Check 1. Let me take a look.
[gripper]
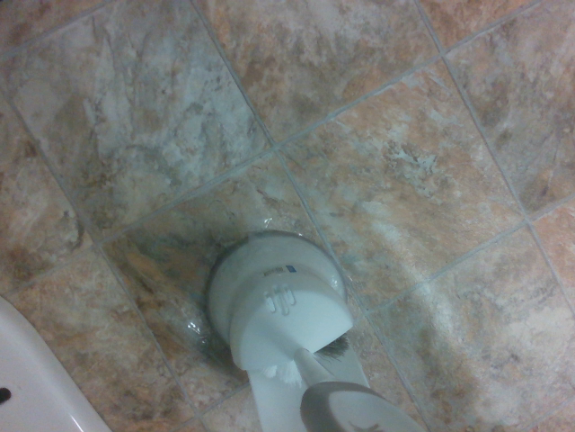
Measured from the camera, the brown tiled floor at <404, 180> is 555 millimetres away.
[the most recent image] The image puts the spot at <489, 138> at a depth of 563 millimetres.
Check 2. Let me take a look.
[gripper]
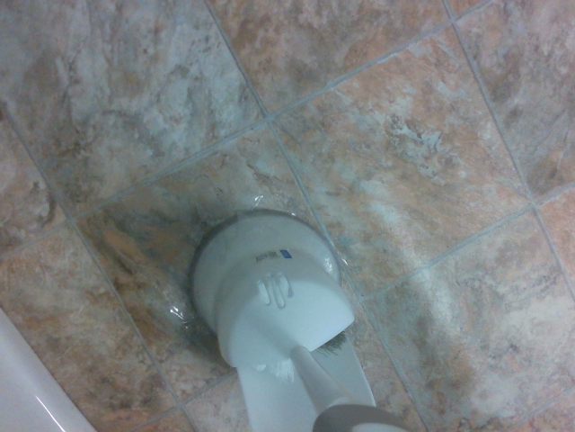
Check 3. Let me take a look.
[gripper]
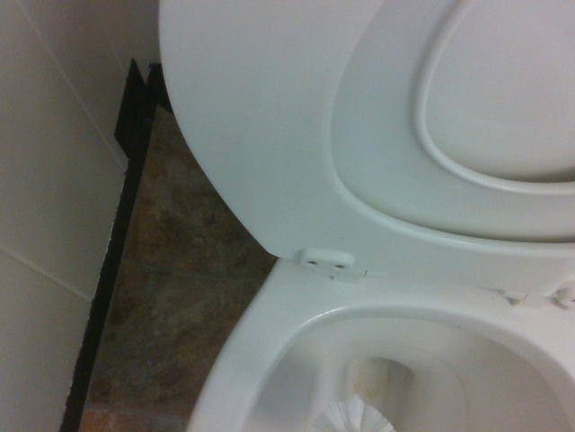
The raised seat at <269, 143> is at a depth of 261 millimetres.
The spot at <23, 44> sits 428 millimetres from the camera.
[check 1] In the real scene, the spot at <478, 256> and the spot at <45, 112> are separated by 449 millimetres, point to point.
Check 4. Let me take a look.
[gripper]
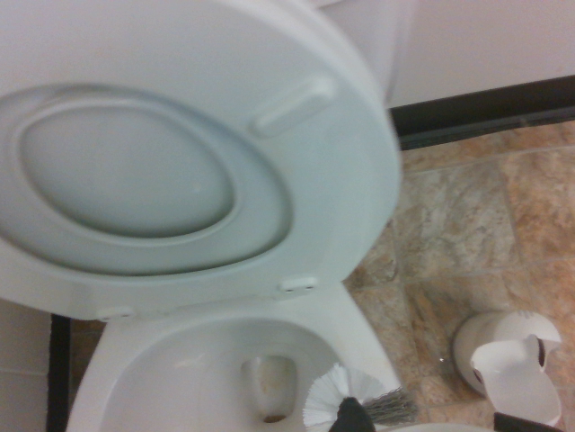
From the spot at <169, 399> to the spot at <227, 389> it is 88 millimetres.
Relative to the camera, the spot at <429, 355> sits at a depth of 881 millimetres.
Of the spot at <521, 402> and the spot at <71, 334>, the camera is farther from the spot at <71, 334>.
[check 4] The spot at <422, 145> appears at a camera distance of 987 millimetres.
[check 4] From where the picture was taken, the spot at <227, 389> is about 682 millimetres away.
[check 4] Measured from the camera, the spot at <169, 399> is 617 millimetres away.
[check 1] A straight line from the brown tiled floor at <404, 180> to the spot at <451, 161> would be 53 millimetres long.
